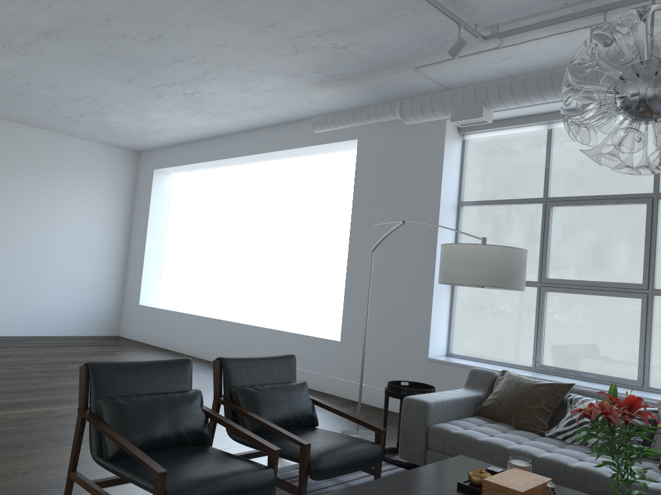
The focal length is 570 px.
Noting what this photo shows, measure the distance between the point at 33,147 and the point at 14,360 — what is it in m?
3.71

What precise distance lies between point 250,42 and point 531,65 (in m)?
2.41

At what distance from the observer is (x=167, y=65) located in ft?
18.6

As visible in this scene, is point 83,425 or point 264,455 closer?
point 83,425

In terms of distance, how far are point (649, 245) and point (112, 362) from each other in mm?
4059

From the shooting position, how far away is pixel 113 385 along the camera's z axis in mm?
3029

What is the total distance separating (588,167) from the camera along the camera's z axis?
18031 millimetres

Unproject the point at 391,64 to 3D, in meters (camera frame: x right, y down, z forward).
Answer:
(0.55, -1.65, 5.13)

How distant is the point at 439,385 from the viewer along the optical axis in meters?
5.39

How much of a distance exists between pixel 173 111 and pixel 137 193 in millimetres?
3146

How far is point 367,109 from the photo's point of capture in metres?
5.51

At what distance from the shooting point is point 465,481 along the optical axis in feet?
8.00

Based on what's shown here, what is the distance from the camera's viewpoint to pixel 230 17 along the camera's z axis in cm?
449

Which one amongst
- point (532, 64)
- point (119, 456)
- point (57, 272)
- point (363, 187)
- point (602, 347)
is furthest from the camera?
point (602, 347)

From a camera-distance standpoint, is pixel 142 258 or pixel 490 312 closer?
pixel 142 258

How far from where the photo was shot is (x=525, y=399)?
3.70m

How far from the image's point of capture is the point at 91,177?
9484 mm

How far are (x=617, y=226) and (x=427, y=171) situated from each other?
1449 cm

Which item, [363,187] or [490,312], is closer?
[363,187]

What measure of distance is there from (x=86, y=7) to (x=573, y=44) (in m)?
3.82

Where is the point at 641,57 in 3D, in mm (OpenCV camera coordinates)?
(1010, -618, 1856)

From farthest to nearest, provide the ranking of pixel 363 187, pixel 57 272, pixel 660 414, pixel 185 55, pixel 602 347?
pixel 602 347 → pixel 57 272 → pixel 363 187 → pixel 185 55 → pixel 660 414

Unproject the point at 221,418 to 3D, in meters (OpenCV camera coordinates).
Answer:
(-0.60, 0.95, 3.16)
